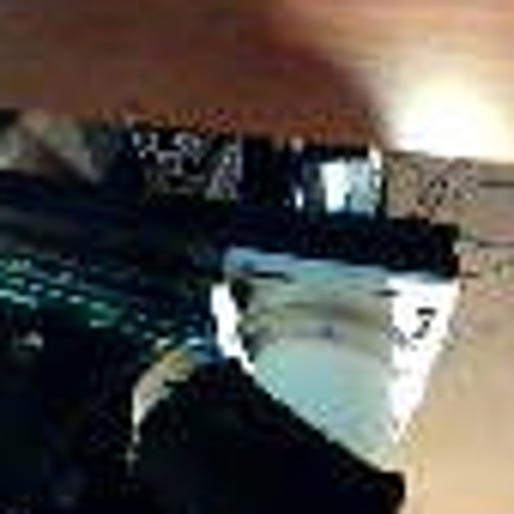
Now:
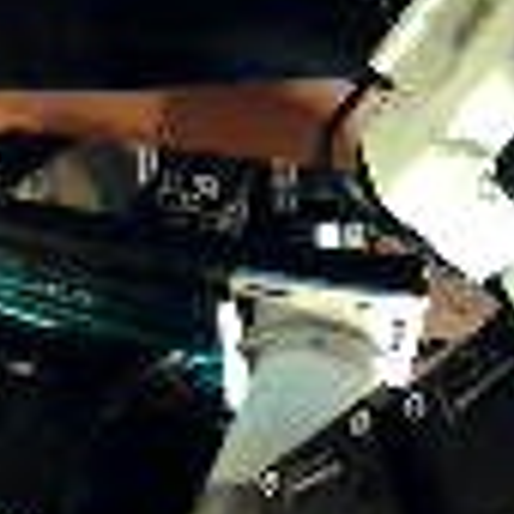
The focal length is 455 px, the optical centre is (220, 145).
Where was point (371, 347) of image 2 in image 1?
[394, 338]
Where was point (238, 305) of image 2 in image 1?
[233, 287]
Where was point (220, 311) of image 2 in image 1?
[214, 293]
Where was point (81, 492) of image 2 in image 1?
[75, 490]
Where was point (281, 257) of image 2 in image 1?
[278, 230]
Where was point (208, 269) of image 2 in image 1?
[196, 244]
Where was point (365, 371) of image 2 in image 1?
[388, 366]
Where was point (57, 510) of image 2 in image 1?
[52, 507]
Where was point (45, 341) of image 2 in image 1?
[30, 318]
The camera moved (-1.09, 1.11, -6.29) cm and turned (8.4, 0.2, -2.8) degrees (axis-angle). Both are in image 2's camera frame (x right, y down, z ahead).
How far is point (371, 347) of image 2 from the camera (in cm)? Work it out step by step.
In image 1: (394, 338)
Lens distortion: too large to triangulate
Estimated depth: about 28.7 cm
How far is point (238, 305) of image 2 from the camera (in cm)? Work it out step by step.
In image 1: (233, 287)
Lens distortion: small
Without the rotation = (233, 287) rotated by (-8.4, -0.2, 2.8) degrees = (223, 365)
Shift in y = 365 - 305 = 60 px
Pixels from centre = 365 - 145 = 220 px
Depth = (focal length * move down - pixels from centre * move ahead) / shift = (455 * 1.11 - 220 * (-6.29)) / 60 = (505.05 - (-1383.8)) / 60 = 1888.85 / 60 = 31.5 cm
